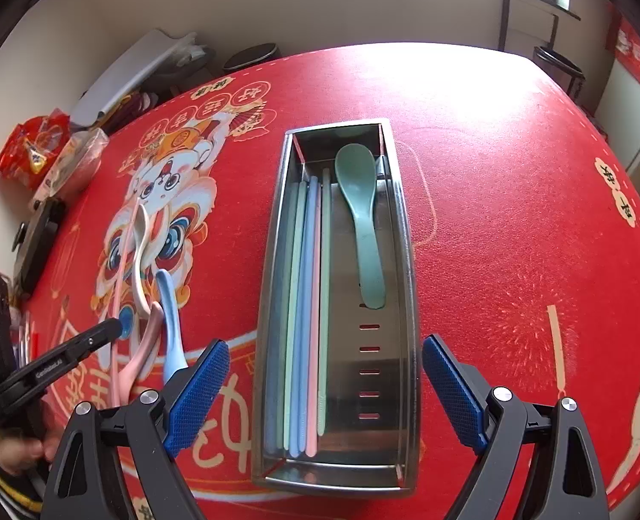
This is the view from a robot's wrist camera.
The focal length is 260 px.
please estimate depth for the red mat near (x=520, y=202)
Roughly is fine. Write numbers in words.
nineteen centimetres
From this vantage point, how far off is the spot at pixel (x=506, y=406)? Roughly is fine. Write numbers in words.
six centimetres
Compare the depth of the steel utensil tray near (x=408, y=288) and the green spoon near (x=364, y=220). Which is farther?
the green spoon
